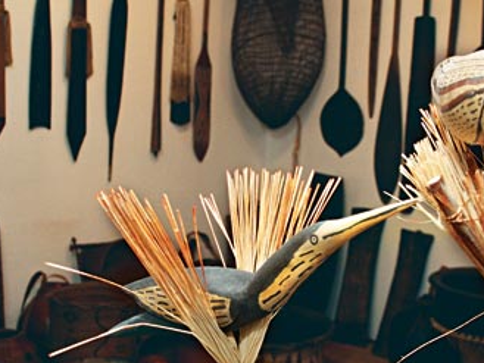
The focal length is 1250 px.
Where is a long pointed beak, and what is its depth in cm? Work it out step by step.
Location: (359, 222)
Edge pixels: (321, 237), (418, 200)
Span in the image = sqrt((418 - 321)^2 + (237 - 200)^2) = 104 px
True span: about 12.1 cm
Distance = focal length * true span / span in the image = 1250 * 12.1 / 104 = 145.4 cm
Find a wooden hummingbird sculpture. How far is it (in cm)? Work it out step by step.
Location: (269, 277)
Edge pixels: (146, 318), (417, 200)
Span in the image = sqrt((417 - 146)^2 + (318 - 200)^2) = 296 px
True span: about 35.3 cm
Distance = focal length * true span / span in the image = 1250 * 35.3 / 296 = 149.1 cm
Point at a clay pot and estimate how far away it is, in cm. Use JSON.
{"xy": [11, 359], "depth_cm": 288.3}
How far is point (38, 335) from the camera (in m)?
2.921
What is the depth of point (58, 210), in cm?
298.3
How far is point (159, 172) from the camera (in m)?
3.286
